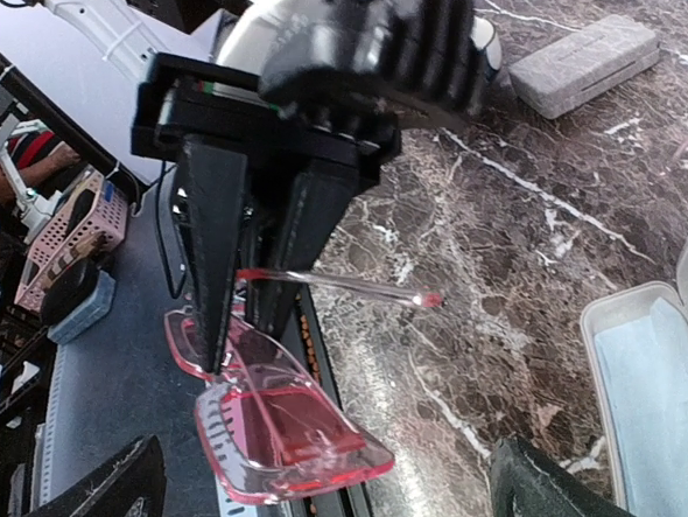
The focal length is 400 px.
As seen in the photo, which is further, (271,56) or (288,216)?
(288,216)

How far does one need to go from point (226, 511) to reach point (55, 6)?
1.596 ft

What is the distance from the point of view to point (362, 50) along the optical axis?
0.054 metres

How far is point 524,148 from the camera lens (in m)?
0.322

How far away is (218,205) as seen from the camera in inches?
4.70

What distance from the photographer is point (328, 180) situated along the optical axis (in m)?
0.134

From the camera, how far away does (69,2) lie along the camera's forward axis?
27.0 cm

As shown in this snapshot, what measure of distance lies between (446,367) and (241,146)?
0.659 ft

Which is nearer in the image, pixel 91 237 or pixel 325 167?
pixel 325 167

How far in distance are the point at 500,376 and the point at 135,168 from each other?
2.315 ft

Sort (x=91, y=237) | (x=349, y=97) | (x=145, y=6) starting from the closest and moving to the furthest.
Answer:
(x=349, y=97) → (x=145, y=6) → (x=91, y=237)

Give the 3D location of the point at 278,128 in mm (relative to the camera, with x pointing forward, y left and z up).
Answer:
(124, 21, 42)

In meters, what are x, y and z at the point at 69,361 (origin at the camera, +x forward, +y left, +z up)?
(0.520, 0.437, -0.164)

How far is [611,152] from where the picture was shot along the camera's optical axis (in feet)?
0.895

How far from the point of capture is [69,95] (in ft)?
1.758

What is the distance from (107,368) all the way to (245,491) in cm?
48.3

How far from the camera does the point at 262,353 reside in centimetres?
12.8

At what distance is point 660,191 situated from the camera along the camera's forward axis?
234 mm

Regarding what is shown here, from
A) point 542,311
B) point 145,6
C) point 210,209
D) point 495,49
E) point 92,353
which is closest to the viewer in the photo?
point 210,209

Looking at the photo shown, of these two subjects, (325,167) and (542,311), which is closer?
(325,167)

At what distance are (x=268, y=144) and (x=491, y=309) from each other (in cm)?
20.0

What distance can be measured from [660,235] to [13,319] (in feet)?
9.037

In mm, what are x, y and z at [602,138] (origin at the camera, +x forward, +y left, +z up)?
(284, -222, 102)
